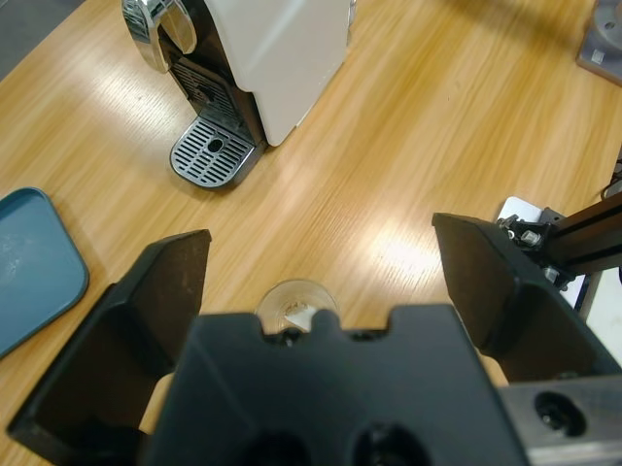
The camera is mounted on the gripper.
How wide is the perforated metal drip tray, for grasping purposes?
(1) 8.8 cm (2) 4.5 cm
(1)
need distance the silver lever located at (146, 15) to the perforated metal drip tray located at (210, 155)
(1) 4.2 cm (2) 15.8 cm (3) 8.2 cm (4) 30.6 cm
(2)
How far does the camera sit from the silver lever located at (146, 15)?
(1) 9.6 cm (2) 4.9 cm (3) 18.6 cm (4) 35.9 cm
(3)
